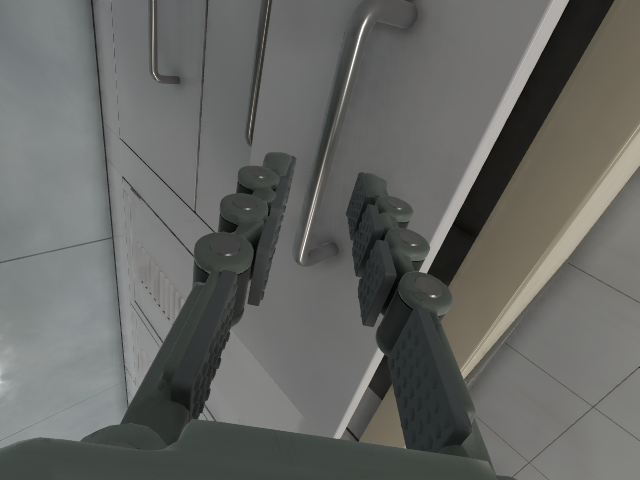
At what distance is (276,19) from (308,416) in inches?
12.36

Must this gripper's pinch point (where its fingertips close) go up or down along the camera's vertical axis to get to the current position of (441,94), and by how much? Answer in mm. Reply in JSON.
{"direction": "up", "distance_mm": 55}

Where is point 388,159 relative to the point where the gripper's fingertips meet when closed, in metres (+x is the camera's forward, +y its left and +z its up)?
(0.051, -0.037, 0.031)

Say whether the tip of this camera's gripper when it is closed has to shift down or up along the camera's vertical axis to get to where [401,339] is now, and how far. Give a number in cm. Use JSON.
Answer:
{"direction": "down", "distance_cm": 4.0}

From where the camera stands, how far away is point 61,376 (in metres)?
1.049

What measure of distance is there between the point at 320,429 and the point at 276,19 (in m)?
0.319

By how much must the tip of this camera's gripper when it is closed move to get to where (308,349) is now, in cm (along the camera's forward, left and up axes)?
(14.9, 1.0, -10.4)

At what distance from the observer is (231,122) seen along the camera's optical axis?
0.433 metres

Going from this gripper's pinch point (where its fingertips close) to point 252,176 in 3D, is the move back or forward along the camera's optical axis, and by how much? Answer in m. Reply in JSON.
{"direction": "back", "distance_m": 0.020}

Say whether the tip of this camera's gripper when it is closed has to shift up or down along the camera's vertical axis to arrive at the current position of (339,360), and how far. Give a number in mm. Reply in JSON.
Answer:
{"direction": "down", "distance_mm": 105}

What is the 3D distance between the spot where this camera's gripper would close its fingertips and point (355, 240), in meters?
0.020

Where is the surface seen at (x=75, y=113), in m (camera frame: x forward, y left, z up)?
(0.717, 0.485, 0.251)

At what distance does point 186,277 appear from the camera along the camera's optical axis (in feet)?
2.147

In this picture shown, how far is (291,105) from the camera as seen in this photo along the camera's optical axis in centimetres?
24.3

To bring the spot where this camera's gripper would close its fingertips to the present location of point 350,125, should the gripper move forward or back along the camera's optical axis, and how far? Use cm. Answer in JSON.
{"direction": "forward", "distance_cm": 6.3}

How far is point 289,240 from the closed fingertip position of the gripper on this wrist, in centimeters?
13.4

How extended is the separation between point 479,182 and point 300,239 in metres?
0.540

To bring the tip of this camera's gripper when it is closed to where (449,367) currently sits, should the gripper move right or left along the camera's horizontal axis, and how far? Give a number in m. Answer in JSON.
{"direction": "right", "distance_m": 0.027}

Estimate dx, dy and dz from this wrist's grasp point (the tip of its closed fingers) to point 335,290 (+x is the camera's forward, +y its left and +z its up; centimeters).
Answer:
(10.8, -1.0, -5.0)

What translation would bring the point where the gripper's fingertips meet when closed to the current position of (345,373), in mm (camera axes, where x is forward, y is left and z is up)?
(123, -18, -114)
